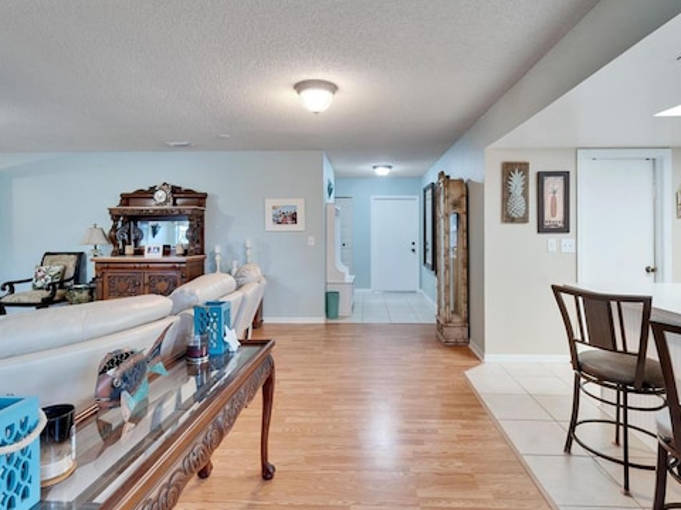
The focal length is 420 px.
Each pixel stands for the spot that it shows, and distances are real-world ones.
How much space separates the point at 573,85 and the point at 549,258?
1915mm

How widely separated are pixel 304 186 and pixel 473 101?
9.33ft

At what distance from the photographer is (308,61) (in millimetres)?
2881

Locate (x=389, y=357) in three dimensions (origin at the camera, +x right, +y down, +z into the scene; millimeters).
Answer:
(502, 1042, 4145)

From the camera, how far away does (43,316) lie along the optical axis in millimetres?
1360

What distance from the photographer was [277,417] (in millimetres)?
2788

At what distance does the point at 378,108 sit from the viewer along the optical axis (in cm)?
392

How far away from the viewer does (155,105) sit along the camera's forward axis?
3.92 m

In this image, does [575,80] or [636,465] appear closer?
[636,465]

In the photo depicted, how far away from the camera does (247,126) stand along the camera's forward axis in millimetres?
4615

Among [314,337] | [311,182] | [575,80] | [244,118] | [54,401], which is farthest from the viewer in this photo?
[311,182]

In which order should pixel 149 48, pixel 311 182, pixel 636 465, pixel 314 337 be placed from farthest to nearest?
pixel 311 182
pixel 314 337
pixel 149 48
pixel 636 465

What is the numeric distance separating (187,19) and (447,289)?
3511 mm

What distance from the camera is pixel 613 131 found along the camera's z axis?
325 cm

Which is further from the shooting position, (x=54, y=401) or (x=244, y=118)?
(x=244, y=118)

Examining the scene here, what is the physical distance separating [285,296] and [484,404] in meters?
3.61

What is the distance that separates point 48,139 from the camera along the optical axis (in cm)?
530

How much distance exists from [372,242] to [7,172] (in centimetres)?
611

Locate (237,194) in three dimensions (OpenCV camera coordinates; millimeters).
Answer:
(-1443, -846, 5982)

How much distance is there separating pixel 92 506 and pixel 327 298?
17.4ft

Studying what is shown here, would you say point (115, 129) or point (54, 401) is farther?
point (115, 129)

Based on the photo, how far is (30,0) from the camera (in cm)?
223

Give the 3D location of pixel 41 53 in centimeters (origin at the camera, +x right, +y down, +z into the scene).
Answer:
(-195, -132, 285)
